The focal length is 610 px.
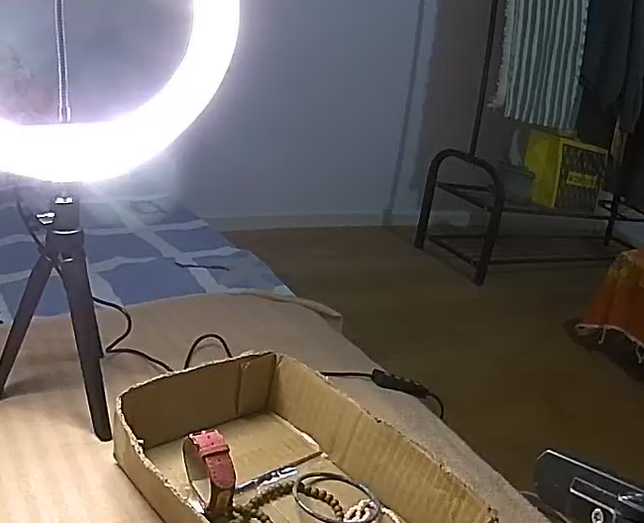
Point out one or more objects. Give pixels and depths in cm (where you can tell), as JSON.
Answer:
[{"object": "red watch strap", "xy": [217, 462], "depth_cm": 38.4}, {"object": "small tripod", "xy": [60, 21]}, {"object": "open cardboard box", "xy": [442, 483], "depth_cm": 42.2}]

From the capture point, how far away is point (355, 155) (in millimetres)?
2232

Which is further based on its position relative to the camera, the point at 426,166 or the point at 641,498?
the point at 426,166

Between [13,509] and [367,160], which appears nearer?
[13,509]

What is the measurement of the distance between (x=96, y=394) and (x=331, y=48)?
1769mm

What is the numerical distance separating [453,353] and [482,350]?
104 millimetres

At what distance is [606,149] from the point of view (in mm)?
2331

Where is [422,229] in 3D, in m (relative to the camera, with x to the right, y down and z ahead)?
(0.366, -0.123, 2.199)

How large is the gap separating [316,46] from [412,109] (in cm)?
48.9

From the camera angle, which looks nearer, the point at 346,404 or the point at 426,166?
the point at 346,404

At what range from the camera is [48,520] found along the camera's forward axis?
1.213ft

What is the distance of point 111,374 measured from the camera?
1.849 ft

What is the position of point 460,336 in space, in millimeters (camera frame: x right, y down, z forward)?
(372, 184, 1595)

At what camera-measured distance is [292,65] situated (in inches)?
77.29

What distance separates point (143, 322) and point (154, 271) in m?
0.175

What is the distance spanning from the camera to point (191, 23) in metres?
0.432

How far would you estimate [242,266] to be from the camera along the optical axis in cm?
90.2

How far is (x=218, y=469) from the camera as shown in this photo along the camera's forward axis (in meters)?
0.383
